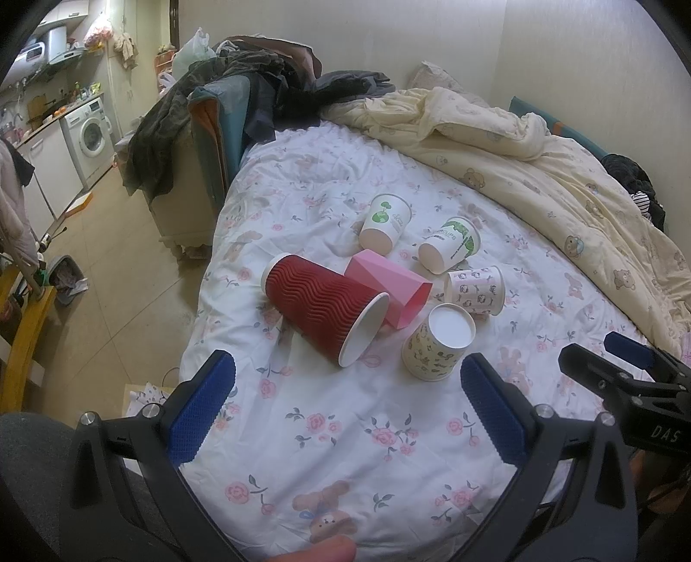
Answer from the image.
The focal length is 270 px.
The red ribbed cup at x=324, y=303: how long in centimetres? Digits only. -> 13.7
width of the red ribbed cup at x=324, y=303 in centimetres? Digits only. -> 7.2
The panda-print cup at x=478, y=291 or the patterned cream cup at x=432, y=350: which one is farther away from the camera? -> panda-print cup
